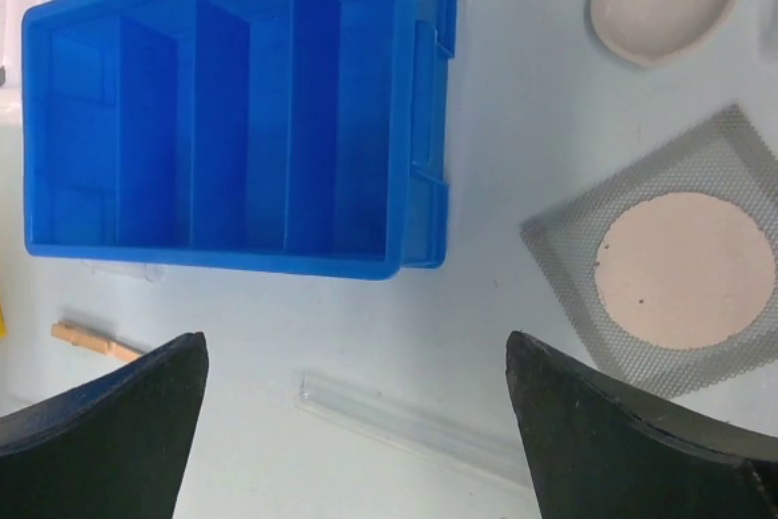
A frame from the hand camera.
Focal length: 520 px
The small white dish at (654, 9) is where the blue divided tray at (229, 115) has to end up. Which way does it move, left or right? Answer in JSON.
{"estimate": "right"}
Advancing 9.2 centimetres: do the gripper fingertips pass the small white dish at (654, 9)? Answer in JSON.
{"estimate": false}
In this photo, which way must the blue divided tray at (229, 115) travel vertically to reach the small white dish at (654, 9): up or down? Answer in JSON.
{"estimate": "up"}
